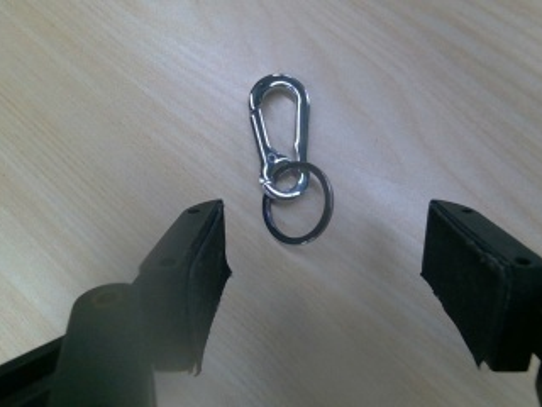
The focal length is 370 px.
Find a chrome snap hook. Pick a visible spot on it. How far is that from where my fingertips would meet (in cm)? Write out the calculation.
Where the fingertips would meet: at (321, 224), depth ≈ 11.2 cm
Chrome snap hook: at (278, 80), depth ≈ 14.5 cm
Forward = object depth - fingertip depth = 14.5 - 11.2 = 3.3 cm
Right of the fingertips ≈ -1.4 cm
Down from the fingertips ≈ -5.5 cm
Distance = sqrt(forward^2 + right^2 + down^2) = sqrt(3.3^2 + (-1.4)^2 + (-5.5)^2) = 6.6 cm
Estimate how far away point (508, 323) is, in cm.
7.0
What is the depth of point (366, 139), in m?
0.14
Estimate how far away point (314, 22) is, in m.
0.15
